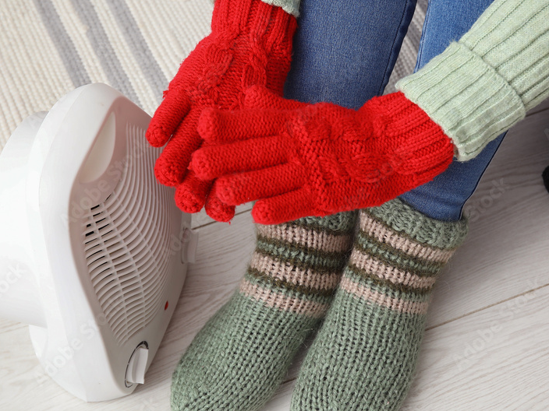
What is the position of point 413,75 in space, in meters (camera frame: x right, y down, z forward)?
(0.12, -0.11, 0.48)

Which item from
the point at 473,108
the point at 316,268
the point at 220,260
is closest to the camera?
the point at 473,108

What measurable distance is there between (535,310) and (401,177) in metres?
0.38

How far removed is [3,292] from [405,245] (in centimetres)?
43

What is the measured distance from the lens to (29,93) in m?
0.93

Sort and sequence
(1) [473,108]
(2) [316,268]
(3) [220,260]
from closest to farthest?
(1) [473,108]
(2) [316,268]
(3) [220,260]

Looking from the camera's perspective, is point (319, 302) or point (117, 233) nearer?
point (117, 233)

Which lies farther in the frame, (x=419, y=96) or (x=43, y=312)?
(x=43, y=312)

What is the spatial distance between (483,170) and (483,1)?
0.17 m

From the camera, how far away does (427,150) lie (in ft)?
1.55

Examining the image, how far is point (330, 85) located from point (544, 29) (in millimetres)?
234

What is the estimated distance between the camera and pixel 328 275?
0.69 m

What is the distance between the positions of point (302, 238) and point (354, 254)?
0.07 m

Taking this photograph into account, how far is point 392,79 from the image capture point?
937 millimetres

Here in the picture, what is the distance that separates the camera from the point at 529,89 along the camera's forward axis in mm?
472

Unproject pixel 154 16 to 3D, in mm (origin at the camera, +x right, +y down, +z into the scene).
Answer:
(-211, -331, 997)

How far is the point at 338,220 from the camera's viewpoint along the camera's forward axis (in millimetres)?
655

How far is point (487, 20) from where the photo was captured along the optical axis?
0.47 m

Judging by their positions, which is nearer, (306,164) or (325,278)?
(306,164)

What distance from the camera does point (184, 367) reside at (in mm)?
678

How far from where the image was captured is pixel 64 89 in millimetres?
931

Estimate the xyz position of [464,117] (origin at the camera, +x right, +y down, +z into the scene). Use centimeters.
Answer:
(15, -7, 46)

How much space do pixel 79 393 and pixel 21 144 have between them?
309 mm
